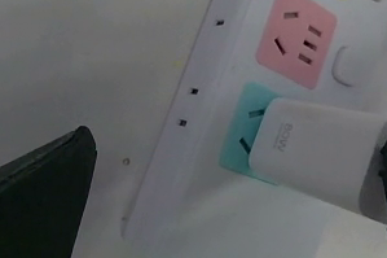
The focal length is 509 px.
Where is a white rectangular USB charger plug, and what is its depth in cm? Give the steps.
Position in the image: (317, 156)
Opposite edges: (342, 206), (376, 114)
Apparent size = sqrt((376 - 342)^2 + (206 - 114)^2) = 98 px
Actual size: about 3.0 cm
Depth = focal length * actual size / apparent size = 509 * 3.0 / 98 = 15.6 cm
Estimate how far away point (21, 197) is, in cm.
10.4
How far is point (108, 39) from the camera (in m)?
0.19
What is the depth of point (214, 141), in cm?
19.0
